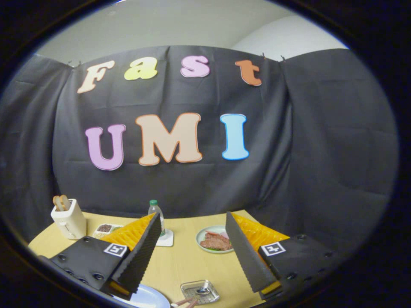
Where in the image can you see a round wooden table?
(181, 265)

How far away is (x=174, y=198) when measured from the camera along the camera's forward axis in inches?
30.24

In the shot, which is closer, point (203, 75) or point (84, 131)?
point (84, 131)

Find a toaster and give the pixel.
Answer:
(68, 218)

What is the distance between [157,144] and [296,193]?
105.5 cm

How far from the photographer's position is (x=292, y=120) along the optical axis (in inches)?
37.97

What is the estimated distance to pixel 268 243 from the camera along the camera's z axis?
73 millimetres

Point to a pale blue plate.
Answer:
[154,298]

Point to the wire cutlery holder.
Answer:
(199,292)

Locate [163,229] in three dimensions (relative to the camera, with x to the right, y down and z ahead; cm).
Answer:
(-18.6, 39.6, 53.0)

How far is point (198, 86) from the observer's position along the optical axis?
2.615 feet

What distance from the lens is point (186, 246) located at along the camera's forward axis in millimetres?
467

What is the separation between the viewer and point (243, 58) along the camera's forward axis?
89.0 cm

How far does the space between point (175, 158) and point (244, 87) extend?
0.746 meters

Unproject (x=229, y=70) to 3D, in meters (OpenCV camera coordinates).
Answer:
(0.179, -0.700, 0.847)

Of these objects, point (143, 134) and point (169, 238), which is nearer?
point (169, 238)

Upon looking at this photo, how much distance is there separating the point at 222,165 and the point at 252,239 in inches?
29.84

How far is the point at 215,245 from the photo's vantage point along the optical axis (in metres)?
0.453

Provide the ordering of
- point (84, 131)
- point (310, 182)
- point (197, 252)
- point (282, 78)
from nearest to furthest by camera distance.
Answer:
point (197, 252), point (84, 131), point (310, 182), point (282, 78)

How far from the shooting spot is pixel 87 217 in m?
0.523

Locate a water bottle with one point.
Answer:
(153, 208)

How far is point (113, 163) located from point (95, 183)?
21.2cm
